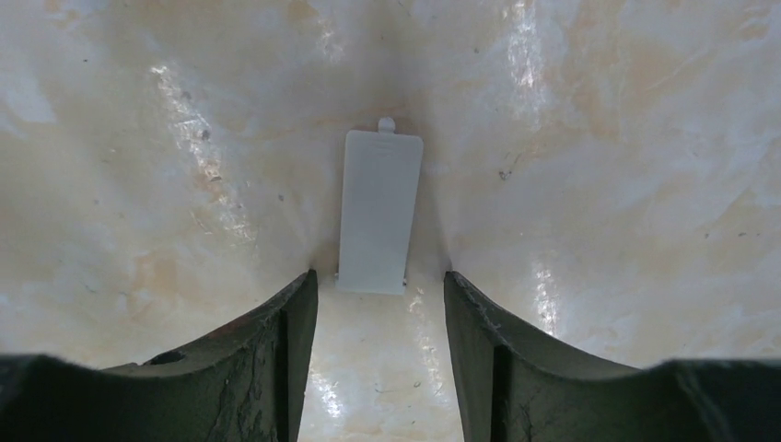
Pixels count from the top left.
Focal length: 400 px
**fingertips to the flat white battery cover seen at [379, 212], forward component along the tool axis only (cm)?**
1.0 cm

